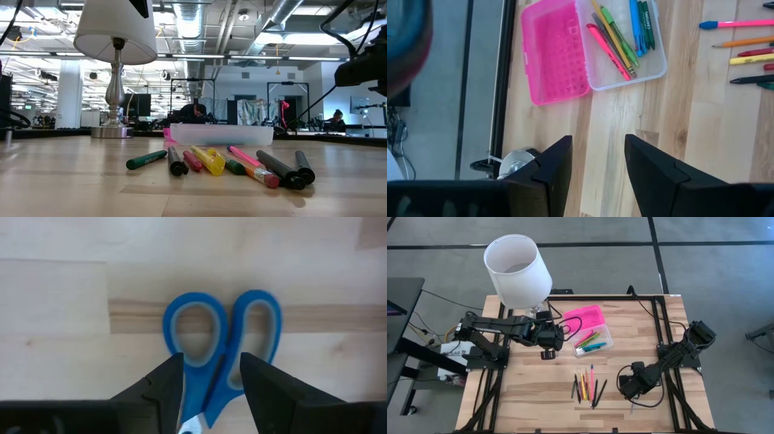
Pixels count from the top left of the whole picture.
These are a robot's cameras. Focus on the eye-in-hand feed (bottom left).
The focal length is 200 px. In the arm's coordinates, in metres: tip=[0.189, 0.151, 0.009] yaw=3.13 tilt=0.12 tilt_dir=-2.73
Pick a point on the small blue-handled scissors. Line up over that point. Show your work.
Small blue-handled scissors: at (221, 346)
Where the gripper would land: (206, 343)
Offset right in the image ≈ 0.009 m
Offset up in the image ≈ 0.000 m
Image right, in the arm's axes = (cos(yaw), sin(yaw)) = (cos(3.13), sin(3.13)) = (-1.000, 0.012)
Image up, in the arm's axes = (-sin(yaw), cos(yaw)) = (-0.012, -1.000)
Move = offset right × image right + offset up × image up = 0.009 × (-1.000, 0.012) + 0.000 × (-0.012, -1.000) = (-0.009, 0.000) m
Target = tip + move = (0.189, 0.151) + (-0.009, 0.000) = (0.180, 0.151) m
Distance to move = √((-0.009)² + 0.000²) = 0.009 m
Lined up before moving (within 0.02 m)? 0.009 < 0.02, so yes
